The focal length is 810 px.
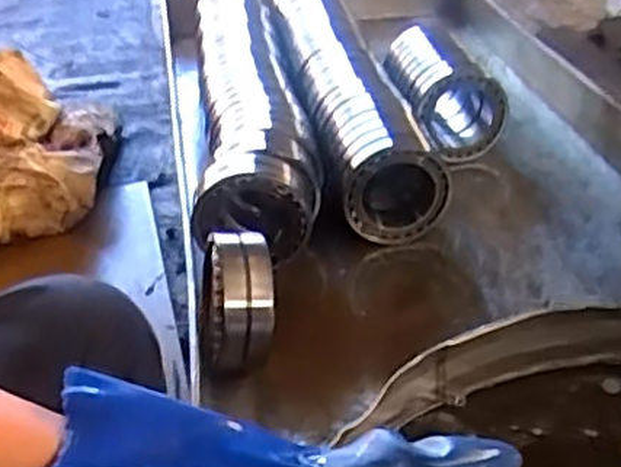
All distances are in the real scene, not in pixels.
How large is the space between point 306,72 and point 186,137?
0.26 metres

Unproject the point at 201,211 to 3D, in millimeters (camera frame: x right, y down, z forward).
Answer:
(-147, -29, 1124)

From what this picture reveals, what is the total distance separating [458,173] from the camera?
137.9cm

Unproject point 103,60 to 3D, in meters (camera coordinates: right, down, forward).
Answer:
(-0.533, -0.447, 2.203)

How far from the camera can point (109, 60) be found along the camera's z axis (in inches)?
86.43

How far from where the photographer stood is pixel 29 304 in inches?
20.74

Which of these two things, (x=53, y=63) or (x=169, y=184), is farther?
(x=53, y=63)

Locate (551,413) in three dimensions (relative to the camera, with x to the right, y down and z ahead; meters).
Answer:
(0.199, 0.148, 0.649)

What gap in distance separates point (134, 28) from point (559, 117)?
1.42m

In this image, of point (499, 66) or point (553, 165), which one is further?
point (499, 66)

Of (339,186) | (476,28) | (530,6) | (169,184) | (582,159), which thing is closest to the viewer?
(339,186)

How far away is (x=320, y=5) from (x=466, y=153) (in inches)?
20.16

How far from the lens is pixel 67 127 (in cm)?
166.4

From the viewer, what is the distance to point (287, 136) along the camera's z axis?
47.02 inches

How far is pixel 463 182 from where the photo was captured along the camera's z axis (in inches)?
53.48

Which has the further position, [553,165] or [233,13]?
[233,13]

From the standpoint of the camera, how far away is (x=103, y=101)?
2.00 m

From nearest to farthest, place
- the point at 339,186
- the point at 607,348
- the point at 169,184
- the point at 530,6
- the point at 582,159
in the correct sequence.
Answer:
1. the point at 607,348
2. the point at 339,186
3. the point at 582,159
4. the point at 169,184
5. the point at 530,6

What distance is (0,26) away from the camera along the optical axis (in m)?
2.51

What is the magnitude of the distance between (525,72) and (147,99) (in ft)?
2.91

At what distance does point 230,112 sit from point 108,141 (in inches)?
20.07

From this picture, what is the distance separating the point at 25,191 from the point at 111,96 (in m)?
0.61

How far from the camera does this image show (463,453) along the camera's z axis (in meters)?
0.36
